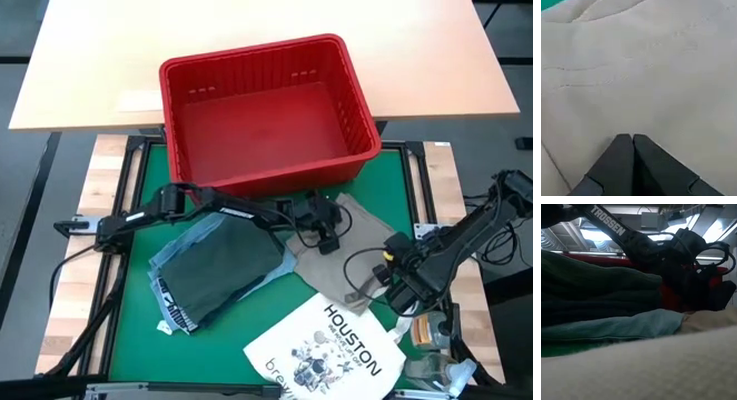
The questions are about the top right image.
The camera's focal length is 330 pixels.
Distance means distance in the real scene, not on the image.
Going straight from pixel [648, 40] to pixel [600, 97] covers 4 centimetres.
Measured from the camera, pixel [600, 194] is 7 centimetres away.
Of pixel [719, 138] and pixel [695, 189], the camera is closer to pixel [695, 189].
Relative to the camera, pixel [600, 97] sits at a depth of 13 centimetres.
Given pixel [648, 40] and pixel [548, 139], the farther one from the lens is pixel [648, 40].
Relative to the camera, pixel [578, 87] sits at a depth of 13 centimetres.
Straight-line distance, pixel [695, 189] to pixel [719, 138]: 7 centimetres.
